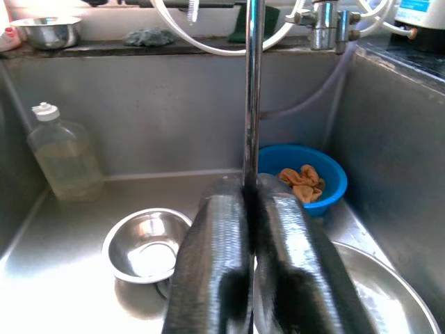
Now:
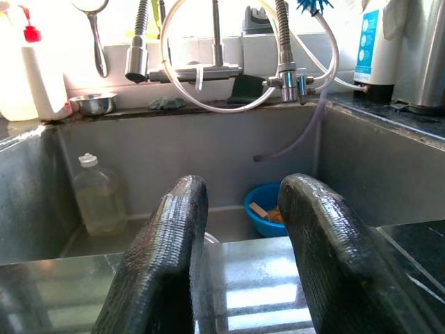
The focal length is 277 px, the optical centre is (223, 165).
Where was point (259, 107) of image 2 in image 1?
[270, 50]
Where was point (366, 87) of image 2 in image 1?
[412, 31]
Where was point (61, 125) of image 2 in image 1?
[4, 60]
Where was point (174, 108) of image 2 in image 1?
[158, 44]
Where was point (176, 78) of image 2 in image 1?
[161, 2]
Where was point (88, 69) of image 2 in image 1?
out of view
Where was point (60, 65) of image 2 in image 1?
out of view
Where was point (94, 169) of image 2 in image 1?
[55, 123]
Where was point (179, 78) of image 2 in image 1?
[166, 3]
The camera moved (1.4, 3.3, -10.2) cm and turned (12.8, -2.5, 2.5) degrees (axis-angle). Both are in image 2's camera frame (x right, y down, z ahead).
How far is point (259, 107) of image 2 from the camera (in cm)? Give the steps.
Match in image 1: (270, 50)
Lens distortion: small
With the camera's turn undone = (270, 50) rotated by (-12.8, 2.5, -2.5) degrees = (276, 115)
Disparity in x = 276 - 259 = 17 px
Pixels from centre = 276 - 223 = 53 px
Depth = (focal length · move right - pixels from centre · move ahead) / disparity = (277 · 1.4 - 53 · (-10.2)) / 17 = (387.8 - (-540.6)) / 17 = 928.4 / 17 = 54.6 cm
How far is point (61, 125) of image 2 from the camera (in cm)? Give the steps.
Match in image 1: (4, 60)
Lens distortion: small
With the camera's turn undone = (4, 60) rotated by (-12.8, 2.5, -2.5) degrees = (31, 137)
Disparity in x = 31 - 61 = -30 px
Pixels from centre = 31 - 223 = -192 px
Depth = (focal length · move right - pixels from centre · move ahead) / disparity = (277 · 1.4 - (-192) · (-10.2)) / (-30) = (387.8 - 1958.4) / (-30) = -1570.6 / (-30) = 52.4 cm
